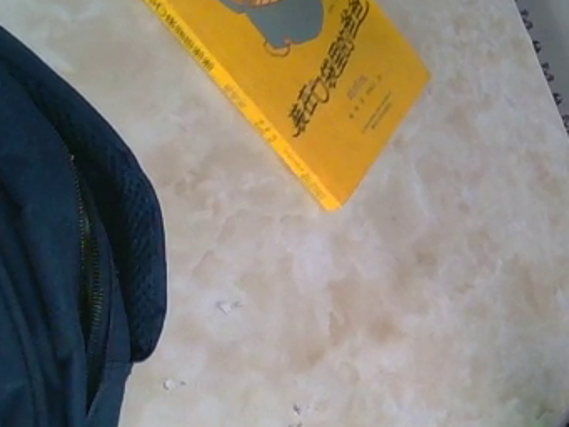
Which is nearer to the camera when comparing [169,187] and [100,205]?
[100,205]

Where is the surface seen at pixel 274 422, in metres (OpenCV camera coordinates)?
(-0.005, 0.113, 0.347)

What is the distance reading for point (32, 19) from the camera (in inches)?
12.48

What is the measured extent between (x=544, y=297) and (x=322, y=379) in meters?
0.259

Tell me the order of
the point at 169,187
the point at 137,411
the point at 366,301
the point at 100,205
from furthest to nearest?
the point at 366,301 → the point at 169,187 → the point at 137,411 → the point at 100,205

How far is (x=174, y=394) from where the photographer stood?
1.035 ft

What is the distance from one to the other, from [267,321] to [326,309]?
4.4 cm

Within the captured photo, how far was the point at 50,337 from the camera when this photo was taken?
0.221m

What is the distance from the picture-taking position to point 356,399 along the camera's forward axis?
0.388m

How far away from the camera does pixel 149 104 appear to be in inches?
13.65

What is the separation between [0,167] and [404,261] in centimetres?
29.0

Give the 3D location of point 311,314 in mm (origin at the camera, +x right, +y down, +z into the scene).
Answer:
(16, 59, 382)

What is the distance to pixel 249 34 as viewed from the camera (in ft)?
1.252

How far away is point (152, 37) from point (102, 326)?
0.181 metres

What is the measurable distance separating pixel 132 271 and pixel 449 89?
352 millimetres

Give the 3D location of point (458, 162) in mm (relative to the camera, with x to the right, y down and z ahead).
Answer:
(134, -39, 510)

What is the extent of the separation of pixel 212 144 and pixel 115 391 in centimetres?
16.4

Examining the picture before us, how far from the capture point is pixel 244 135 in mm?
383

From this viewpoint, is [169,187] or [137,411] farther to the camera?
[169,187]

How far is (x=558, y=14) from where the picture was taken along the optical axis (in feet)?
2.238

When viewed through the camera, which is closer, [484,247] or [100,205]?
[100,205]

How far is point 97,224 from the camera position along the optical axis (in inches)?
9.59

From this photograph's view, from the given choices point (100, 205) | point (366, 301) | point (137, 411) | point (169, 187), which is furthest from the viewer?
point (366, 301)
